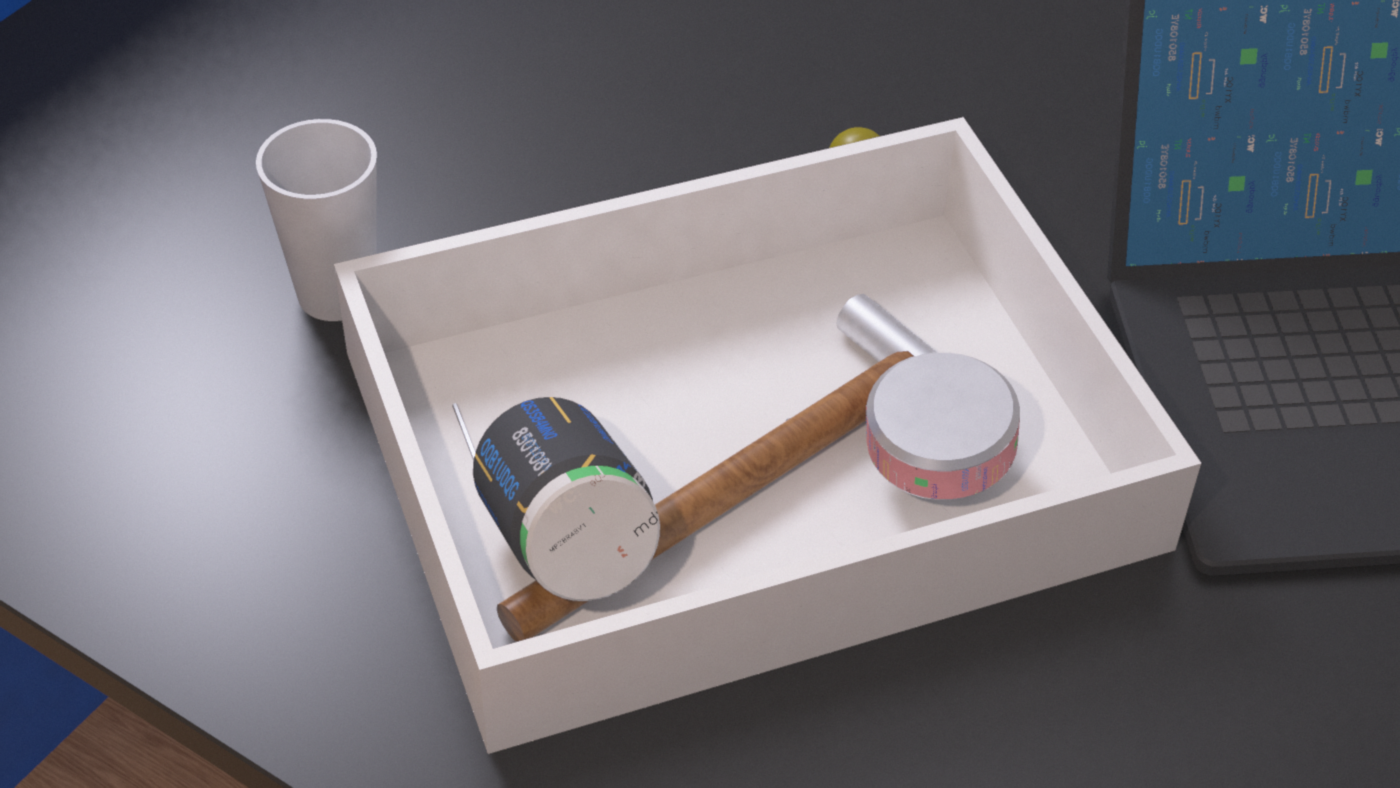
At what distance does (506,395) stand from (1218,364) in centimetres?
42.5

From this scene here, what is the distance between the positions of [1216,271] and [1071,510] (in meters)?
0.273

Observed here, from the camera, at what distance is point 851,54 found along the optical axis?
1.477 m

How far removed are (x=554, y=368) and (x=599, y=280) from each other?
0.216 feet

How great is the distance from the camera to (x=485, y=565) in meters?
1.165

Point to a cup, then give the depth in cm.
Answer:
(321, 217), 121.8 cm

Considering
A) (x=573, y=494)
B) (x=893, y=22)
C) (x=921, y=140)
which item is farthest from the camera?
(x=893, y=22)

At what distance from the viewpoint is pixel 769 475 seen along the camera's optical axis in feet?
3.909

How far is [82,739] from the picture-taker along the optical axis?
1.943 m

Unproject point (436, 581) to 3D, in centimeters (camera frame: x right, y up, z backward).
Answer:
(-13.9, -9.9, -111.7)

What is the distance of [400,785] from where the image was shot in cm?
107.3

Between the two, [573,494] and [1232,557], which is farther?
[1232,557]

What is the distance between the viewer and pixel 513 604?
1.116 metres

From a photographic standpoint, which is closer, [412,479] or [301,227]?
[412,479]

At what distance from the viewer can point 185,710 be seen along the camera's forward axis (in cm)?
110.1

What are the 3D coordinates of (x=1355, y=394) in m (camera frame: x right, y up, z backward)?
(0.388, 0.000, -1.250)

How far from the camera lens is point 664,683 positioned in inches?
43.23

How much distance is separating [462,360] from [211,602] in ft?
0.714
